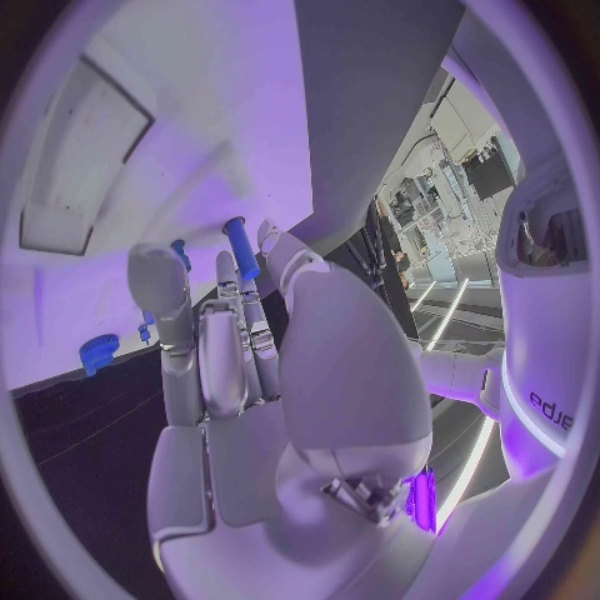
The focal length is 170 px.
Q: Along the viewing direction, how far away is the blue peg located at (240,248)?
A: 5.1in
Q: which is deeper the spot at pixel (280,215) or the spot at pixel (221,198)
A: the spot at pixel (280,215)
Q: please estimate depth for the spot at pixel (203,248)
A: 5.6in
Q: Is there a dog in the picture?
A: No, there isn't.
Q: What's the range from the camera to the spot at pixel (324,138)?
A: 4.4in
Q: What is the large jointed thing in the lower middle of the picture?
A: It is a robotic hand.
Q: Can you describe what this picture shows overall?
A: A pale robotic hand reaches its fingers toward a light-coloured surface with blue parts on it, all tinted by purple light. Part of a white robot body is visible on the right, with a bright room full of equipment behind it. The view is rounded, with a curved rim around the edge.
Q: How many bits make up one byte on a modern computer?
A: Eight bits.
